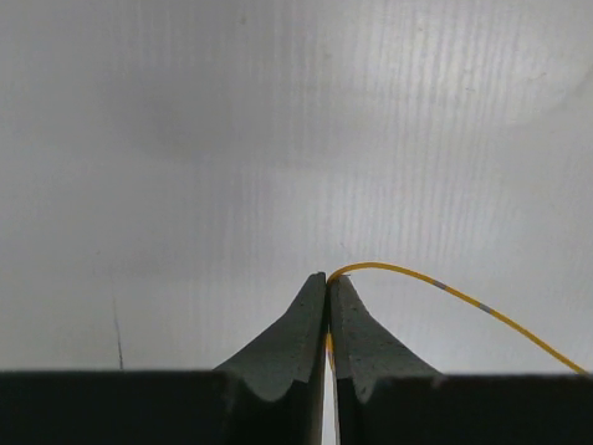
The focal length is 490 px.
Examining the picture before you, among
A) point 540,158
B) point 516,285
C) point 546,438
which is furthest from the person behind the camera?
point 516,285

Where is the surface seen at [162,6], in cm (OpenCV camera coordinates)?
(-5.0, -7.9, 18.1)

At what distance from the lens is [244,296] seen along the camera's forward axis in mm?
232

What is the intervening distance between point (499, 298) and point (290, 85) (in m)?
0.143

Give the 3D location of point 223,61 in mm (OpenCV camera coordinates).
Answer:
(-29, -62, 189)

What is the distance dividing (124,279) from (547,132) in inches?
7.83

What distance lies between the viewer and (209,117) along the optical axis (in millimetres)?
197

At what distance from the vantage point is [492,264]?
0.224m

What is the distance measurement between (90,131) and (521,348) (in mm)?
230

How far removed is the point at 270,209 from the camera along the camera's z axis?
0.701 feet

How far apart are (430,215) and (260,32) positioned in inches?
4.13

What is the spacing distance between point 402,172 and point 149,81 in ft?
0.355

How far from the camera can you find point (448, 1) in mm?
179

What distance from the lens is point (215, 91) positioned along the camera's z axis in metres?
0.193

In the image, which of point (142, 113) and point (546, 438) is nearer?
point (546, 438)

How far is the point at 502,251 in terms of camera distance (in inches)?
8.72

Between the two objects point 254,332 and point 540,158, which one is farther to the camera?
point 254,332

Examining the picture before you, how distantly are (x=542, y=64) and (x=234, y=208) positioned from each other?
141 mm

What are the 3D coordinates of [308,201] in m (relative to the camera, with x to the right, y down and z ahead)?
(0.004, -0.009, 0.212)

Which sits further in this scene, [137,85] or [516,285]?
[516,285]

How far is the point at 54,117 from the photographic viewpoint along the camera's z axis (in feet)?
0.648

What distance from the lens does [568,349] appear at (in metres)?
0.246

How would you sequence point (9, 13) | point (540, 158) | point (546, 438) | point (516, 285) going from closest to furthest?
1. point (546, 438)
2. point (9, 13)
3. point (540, 158)
4. point (516, 285)
